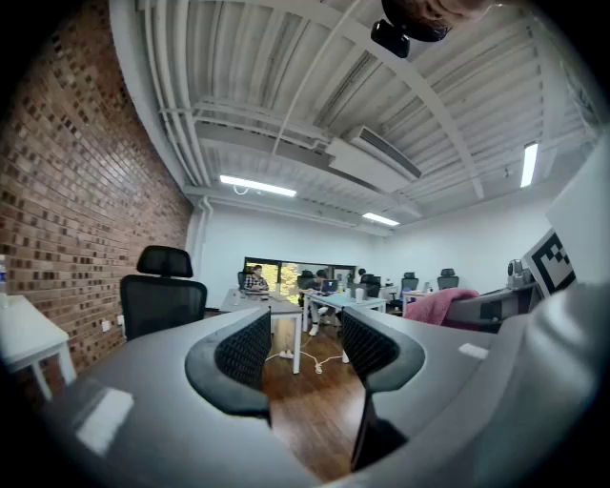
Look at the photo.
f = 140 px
**Question:** Can you tell me which is farther away, the surface at (366, 186) or the surface at (256, 196)?
**Answer:** The surface at (256, 196).

**Question:** So how far is the surface at (318, 261) from the surface at (296, 337)?
**Answer:** 2.56 meters.

**Question:** Tell me how far it is between the surface at (366, 186) and the surface at (256, 196).
**Answer:** 2.14 meters.

**Question:** By how much does the camera's distance to the surface at (387, 230) exceed its distance to the surface at (296, 337)?
**Answer:** 2.91 meters.

**Question:** Looking at this photo, is the surface at (419, 150) or the surface at (298, 327) farther from where the picture was taken?
**Answer:** The surface at (419, 150).

**Question:** Where along the depth axis is the surface at (318, 261), counting from the camera?
**Answer:** 3.66 meters.

**Question:** Not the pixel distance, the real one: how far is the surface at (387, 230) from the surface at (298, 327)?
**Answer:** 4.00 meters.

